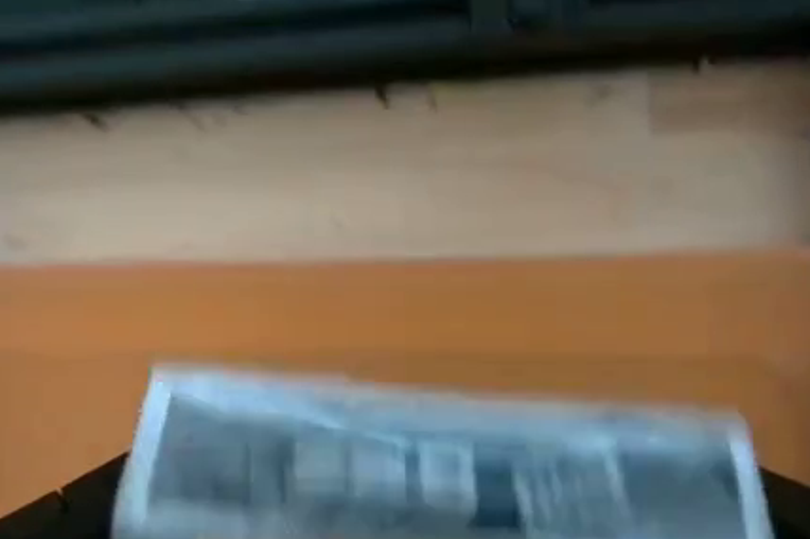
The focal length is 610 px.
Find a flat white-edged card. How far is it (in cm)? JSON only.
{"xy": [445, 485], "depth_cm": 7.4}
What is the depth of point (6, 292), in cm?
17.3
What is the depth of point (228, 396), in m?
0.078
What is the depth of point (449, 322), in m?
0.151
